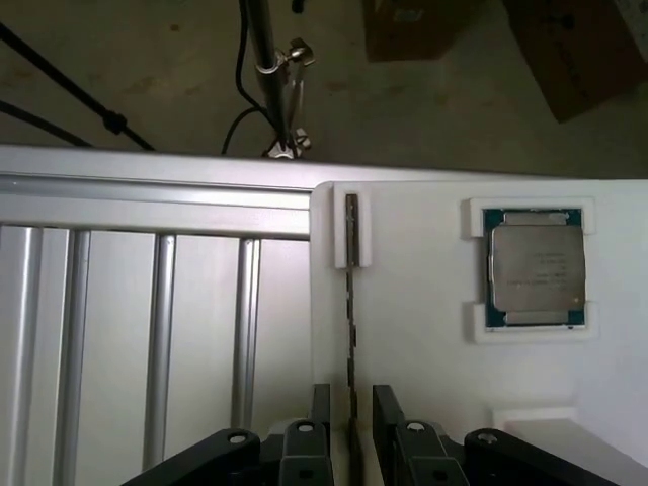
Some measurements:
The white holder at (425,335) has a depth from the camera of 18 cm.
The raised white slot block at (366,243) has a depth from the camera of 16 cm.
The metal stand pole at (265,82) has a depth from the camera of 39 cm.
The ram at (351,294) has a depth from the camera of 18 cm.
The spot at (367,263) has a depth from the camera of 16 cm.
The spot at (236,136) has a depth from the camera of 103 cm.
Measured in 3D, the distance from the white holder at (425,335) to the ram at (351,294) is 4 cm.
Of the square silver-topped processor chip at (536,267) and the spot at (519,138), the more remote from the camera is the spot at (519,138).
